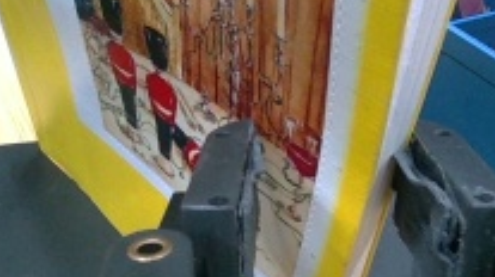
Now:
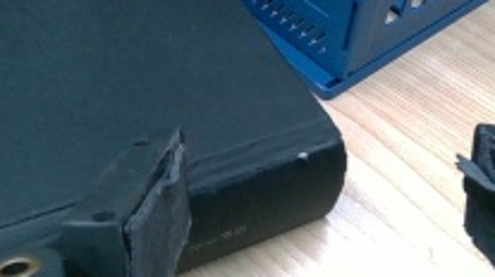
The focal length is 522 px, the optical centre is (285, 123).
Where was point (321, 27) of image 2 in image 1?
out of view
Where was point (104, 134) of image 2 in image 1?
out of view
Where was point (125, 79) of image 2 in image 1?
out of view
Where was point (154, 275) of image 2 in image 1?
on the gripper
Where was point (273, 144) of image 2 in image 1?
out of view
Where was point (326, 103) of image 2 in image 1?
out of view
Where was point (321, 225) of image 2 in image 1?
out of view
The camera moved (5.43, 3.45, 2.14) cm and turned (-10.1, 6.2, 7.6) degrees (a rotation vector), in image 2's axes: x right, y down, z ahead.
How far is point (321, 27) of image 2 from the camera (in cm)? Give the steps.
In image 1: out of view, so can't triangulate
Estimated depth ≈ 21.8 cm
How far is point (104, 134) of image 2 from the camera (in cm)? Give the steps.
In image 1: out of view, so can't triangulate
Estimated depth ≈ 15.1 cm
